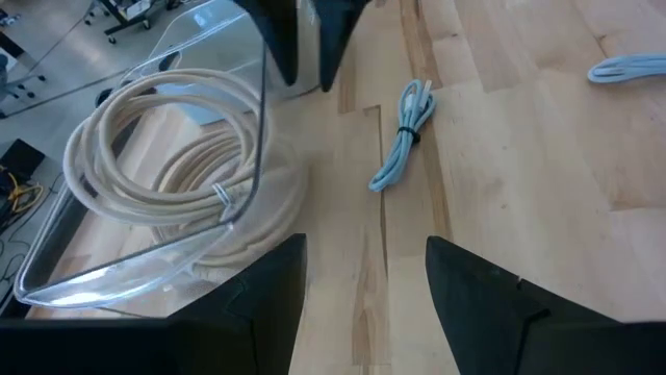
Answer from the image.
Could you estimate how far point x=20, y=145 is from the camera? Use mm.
2649mm, roughly.
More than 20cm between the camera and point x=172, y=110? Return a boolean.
True
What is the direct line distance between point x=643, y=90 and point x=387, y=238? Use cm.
Around 20cm.
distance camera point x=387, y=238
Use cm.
I'd estimate 23cm.
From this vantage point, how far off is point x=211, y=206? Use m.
The depth is 0.23m.
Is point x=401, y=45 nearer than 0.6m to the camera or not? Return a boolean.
True
